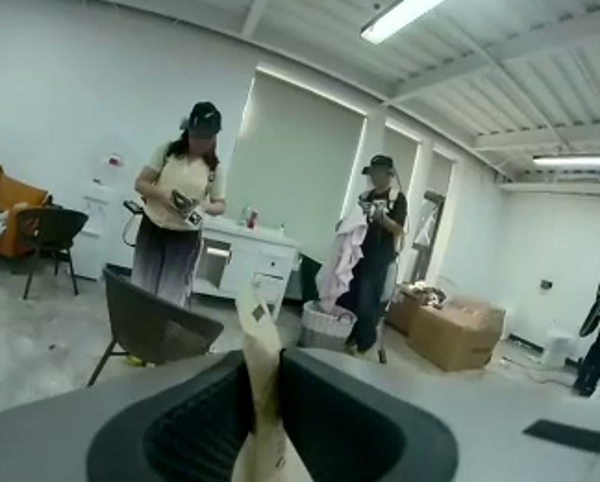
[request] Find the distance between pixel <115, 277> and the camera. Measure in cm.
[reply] 86.1 centimetres
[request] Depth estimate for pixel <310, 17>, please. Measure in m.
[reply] 2.192 metres
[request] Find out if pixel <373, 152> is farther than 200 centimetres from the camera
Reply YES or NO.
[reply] YES
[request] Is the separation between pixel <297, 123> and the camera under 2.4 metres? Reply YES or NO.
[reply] NO
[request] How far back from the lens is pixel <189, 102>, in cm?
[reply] 244.5 centimetres
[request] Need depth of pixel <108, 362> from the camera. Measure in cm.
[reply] 127.4 centimetres
